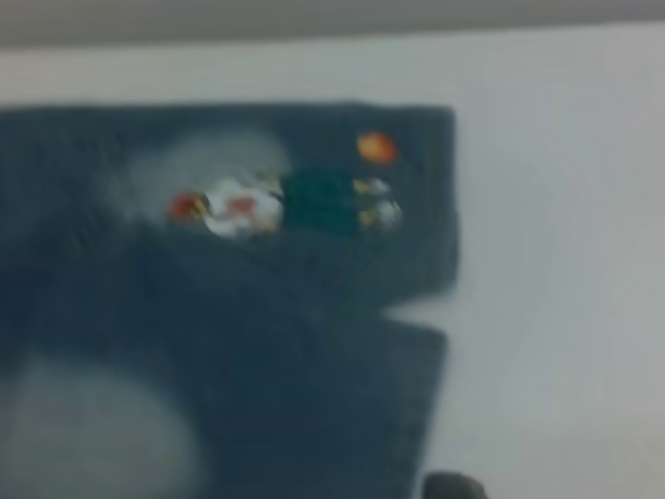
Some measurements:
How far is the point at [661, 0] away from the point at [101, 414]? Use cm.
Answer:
Approx. 60.0 centimeters.
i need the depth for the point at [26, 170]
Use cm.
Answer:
Approx. 69.8 centimeters.
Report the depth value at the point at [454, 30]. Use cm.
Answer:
Approx. 85.7 centimeters.
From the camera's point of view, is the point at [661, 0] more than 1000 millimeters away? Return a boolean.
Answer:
False
